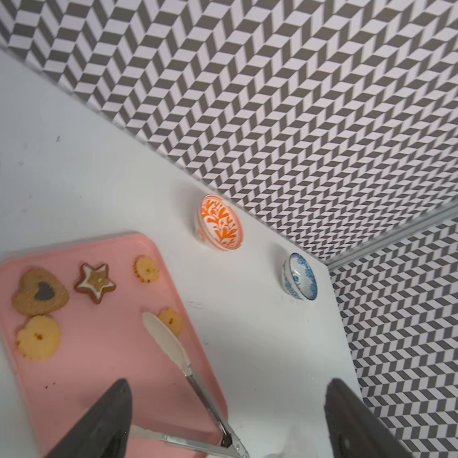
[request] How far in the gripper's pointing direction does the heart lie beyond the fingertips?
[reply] 182 mm
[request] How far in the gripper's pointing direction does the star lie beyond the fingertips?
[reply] 233 mm
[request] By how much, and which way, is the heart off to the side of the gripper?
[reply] 196 mm to the left
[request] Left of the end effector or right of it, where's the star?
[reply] Left
